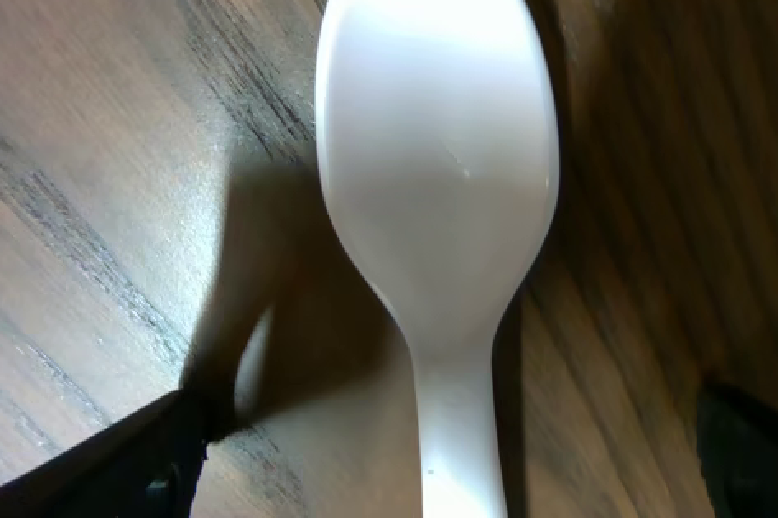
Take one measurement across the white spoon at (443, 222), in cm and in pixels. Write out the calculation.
Real size ≈ 3.3 cm
Edges: (333, 222), (548, 222)
Size in the image = 548 - 333 = 215 px
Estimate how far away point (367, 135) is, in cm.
7.8
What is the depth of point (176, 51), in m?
0.076
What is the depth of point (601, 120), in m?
0.079
